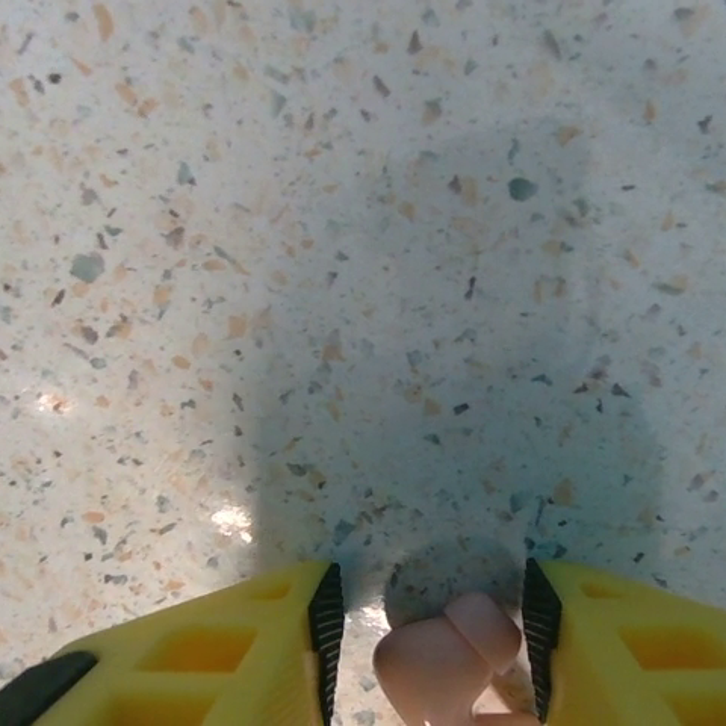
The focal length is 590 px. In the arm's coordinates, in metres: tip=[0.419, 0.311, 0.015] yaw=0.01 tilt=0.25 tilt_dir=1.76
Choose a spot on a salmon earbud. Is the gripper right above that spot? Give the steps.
Salmon earbud: pixel (442, 658)
Where the gripper would land: (431, 589)
Offset right in the image ≈ 0.002 m
Offset up in the image ≈ -0.005 m
Image right, in the arm's axes = (cos(yaw), sin(yaw)) = (cos(0.01), sin(0.01)) = (1.000, 0.010)
Image up, in the arm's axes = (-sin(yaw), cos(yaw)) = (-0.010, 1.000)
Move = offset right × image right + offset up × image up = 0.002 × (1.000, 0.010) + (-0.005) × (-0.010, 1.000) = (0.002, -0.005) m
Goal = tip + move = (0.419, 0.311) + (0.002, -0.005) = (0.421, 0.306) m
Length of the move = √(0.002² + (-0.005)²) = 0.005 m
Lined up (within 0.02 m)? 0.005 < 0.02, so yes
